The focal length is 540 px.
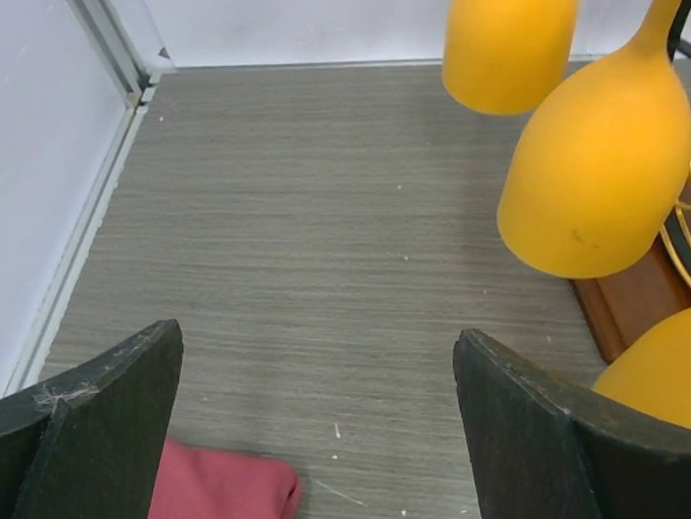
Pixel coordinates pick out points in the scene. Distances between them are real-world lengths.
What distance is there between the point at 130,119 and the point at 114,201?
0.14m

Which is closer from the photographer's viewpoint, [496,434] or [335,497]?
[496,434]

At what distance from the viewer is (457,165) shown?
47.3cm

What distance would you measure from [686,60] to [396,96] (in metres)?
0.27

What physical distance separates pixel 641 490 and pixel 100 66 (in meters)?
0.64

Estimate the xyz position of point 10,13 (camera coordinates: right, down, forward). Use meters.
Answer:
(-0.290, -0.213, 0.453)

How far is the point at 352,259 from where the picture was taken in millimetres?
434

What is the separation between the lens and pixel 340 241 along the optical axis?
17.51 inches

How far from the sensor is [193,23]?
56.3 cm

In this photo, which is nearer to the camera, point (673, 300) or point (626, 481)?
point (626, 481)

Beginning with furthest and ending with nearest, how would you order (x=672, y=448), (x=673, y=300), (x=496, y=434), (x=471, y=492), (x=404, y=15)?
1. (x=404, y=15)
2. (x=673, y=300)
3. (x=471, y=492)
4. (x=496, y=434)
5. (x=672, y=448)

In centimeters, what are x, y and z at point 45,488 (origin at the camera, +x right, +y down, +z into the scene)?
(-4.3, 3.3, 7.5)

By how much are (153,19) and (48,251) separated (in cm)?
26.6

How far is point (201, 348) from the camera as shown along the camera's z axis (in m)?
0.41

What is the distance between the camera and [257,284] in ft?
1.42

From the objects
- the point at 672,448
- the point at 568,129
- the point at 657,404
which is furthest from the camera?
the point at 568,129

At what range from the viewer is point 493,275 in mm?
412

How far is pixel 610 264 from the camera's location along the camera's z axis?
28.3cm

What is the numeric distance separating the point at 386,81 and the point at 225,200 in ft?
0.66

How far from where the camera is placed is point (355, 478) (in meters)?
0.35

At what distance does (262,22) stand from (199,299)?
0.30 meters

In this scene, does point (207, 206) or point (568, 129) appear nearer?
point (568, 129)

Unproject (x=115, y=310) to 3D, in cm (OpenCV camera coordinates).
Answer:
(-19.1, 4.2, 43.5)
